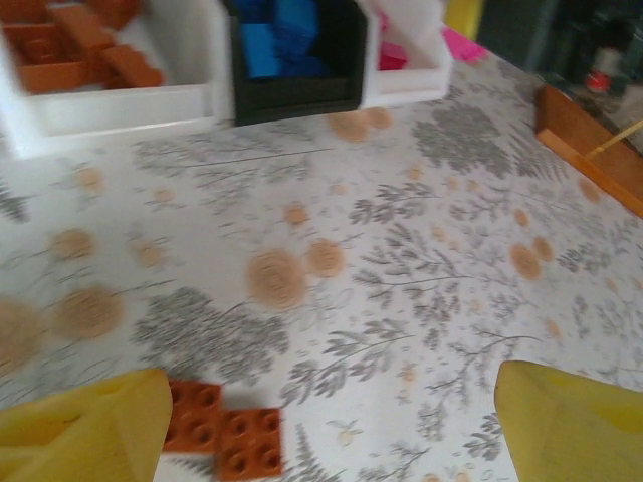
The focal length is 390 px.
Judging by depth only, is the table at x=402, y=251 nearer to the viewer than the spot at pixel x=223, y=408? Reply YES or NO.
Answer:
NO.
Figure out whether the spot at pixel x=593, y=188 or the spot at pixel x=418, y=323 is nearer the camera. Answer in a sentence.
Answer:
Between the spot at pixel x=418, y=323 and the spot at pixel x=593, y=188, the one that comes first in depth is the spot at pixel x=418, y=323.
What's the as-the-crow-flies distance from the table at x=402, y=251 to the spot at pixel x=367, y=246? Answer in a sentence.
Answer:
The estimated distance from the spot at pixel x=367, y=246 to the table at x=402, y=251 is 1.3 inches.
distance from the spot at pixel x=223, y=408 to the spot at pixel x=70, y=226? Answer in a sentence.
Answer:
A straight line from the spot at pixel x=223, y=408 to the spot at pixel x=70, y=226 would be 5.1 inches long.
How far does the spot at pixel x=70, y=226 lie from the point of view of this shot? Answer in a sentence.
Answer:
In this image, the depth of the spot at pixel x=70, y=226 is roughly 8.4 inches.
How far away does the spot at pixel x=367, y=246 sit from the point where this was shot? Answer in a sentence.
Answer:
The distance between the lens and the spot at pixel x=367, y=246 is 11.9 inches.
Say whether the spot at pixel x=203, y=455 is located less than 6 inches from the camera that shot this. Reply YES or NO.
Answer:
NO.
